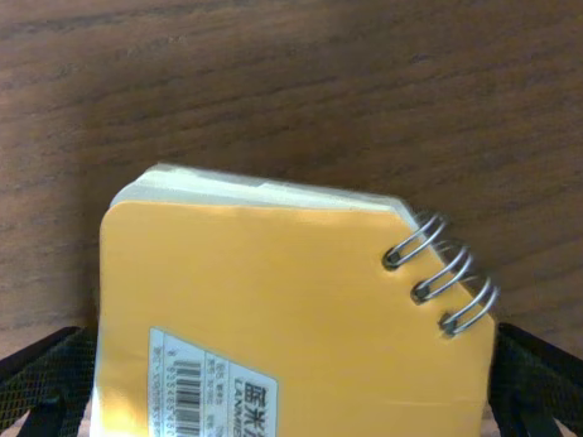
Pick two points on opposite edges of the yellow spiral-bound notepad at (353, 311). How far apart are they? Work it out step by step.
Real size ~ 7.7 cm
Opposite edges: (100, 299), (493, 319)
Size in the image = sqrt((493 - 100)**2 + (319 - 299)**2) = 394 px
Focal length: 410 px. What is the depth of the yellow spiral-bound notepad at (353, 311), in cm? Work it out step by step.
Depth = focal length * real size / size in the image = 410 * 7.7 / 394 = 8.0 cm
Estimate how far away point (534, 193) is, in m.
0.09
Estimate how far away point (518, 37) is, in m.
0.09
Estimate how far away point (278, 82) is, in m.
0.09
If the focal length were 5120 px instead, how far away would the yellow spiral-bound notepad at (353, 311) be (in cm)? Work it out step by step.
Depth = focal length * real size / size in the image = 5120 * 7.7 / 394 = 100.1 cm
